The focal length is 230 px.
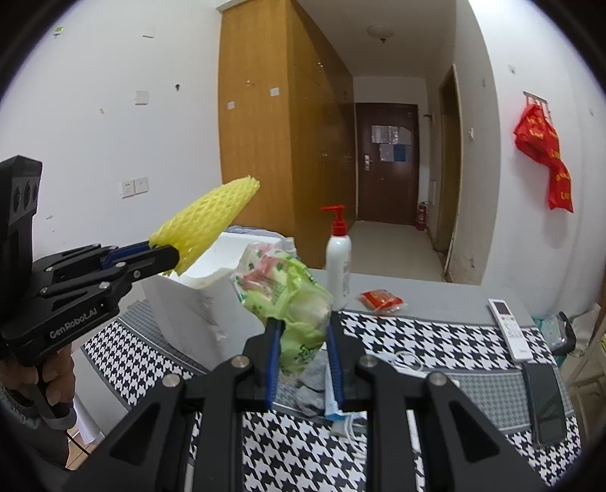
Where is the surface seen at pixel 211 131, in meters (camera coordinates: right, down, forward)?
(-0.668, -0.915, 1.416)

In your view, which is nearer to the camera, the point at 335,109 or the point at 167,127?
the point at 167,127

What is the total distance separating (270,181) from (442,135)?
83.37 inches

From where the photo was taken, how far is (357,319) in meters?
0.416

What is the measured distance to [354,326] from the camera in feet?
1.301

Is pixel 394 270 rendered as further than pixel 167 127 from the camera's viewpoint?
Yes

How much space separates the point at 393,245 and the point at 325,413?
2.813 meters

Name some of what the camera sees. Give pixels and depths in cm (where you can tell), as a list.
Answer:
- houndstooth cloth (436, 341): 33.4 cm
- box (189, 310): 25.2 cm
- pump bottle (338, 261): 40.3 cm
- red packet (381, 301): 42.5 cm
- remote (509, 329)
- phone (544, 401)

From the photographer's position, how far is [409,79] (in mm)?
2613

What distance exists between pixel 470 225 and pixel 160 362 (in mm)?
1864

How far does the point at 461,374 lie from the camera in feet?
0.847

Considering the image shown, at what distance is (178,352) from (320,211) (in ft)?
6.051

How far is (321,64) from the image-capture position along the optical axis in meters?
1.639

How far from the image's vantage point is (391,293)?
441 millimetres

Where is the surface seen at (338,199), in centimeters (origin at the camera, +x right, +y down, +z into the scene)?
(40.9, -68.1, 263.7)

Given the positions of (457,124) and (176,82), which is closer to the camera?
(176,82)

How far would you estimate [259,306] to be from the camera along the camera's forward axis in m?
0.118

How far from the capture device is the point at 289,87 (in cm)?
120.2
